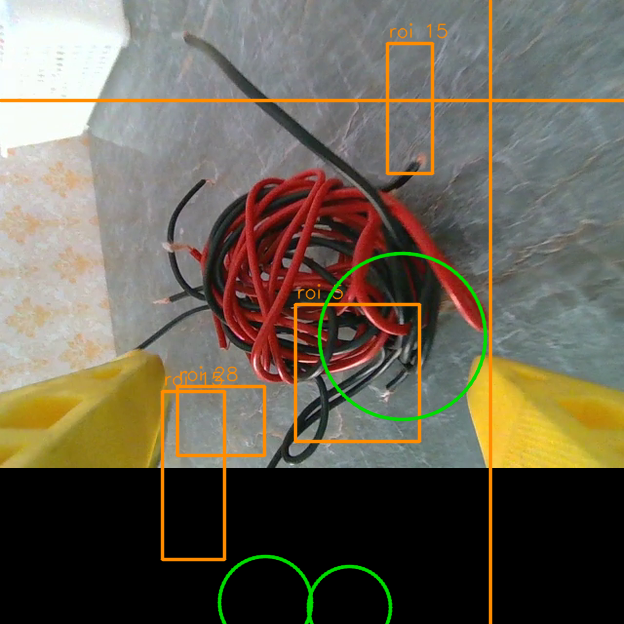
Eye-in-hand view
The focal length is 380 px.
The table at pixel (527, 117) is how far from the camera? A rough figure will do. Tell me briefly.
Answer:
119 millimetres or so.
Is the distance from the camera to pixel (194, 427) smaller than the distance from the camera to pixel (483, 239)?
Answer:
No
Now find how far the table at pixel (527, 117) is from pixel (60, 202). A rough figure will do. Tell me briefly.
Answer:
About 696 millimetres apart.
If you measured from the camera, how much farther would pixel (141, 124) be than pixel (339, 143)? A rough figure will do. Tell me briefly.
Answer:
By about 210 millimetres.
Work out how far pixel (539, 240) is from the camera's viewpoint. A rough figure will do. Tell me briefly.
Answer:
Roughly 119 millimetres.
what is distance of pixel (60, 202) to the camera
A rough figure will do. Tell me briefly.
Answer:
Approximately 618 millimetres.
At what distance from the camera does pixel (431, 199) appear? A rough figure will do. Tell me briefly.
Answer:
Roughly 147 millimetres.
